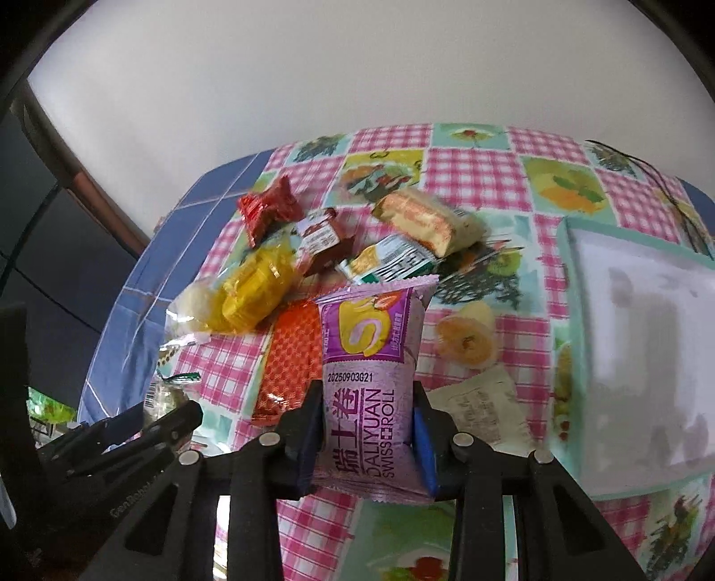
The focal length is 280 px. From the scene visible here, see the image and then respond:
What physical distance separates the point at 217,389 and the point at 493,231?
12.08 inches

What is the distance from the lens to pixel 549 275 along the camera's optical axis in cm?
20.0

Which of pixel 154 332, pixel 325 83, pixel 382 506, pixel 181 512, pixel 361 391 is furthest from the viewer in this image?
pixel 325 83

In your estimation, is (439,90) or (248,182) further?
(248,182)

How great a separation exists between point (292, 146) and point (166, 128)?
0.45 meters

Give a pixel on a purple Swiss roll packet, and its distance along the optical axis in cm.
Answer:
(371,358), 10.0 cm

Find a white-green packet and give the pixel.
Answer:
(393, 262)

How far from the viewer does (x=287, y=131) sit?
1.437 feet

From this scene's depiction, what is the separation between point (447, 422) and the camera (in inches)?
3.32

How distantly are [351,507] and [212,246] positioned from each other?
0.37m

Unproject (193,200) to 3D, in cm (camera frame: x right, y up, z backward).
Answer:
(-37.2, 25.2, -48.4)

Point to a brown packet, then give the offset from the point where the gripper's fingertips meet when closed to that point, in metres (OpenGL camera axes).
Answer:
[322,242], offset (-0.039, 0.106, -0.124)

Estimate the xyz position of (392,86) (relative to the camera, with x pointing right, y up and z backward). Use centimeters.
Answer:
(4.7, 36.2, -32.2)

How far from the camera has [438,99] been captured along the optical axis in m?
0.32

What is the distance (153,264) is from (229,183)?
0.22m

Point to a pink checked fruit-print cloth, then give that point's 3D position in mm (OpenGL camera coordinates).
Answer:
[469, 179], at (123, 156, -272)

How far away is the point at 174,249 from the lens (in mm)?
399

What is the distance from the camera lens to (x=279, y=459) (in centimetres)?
7.0

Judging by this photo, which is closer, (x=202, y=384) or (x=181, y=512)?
(x=181, y=512)

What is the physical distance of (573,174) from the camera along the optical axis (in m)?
0.24

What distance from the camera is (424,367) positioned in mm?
196
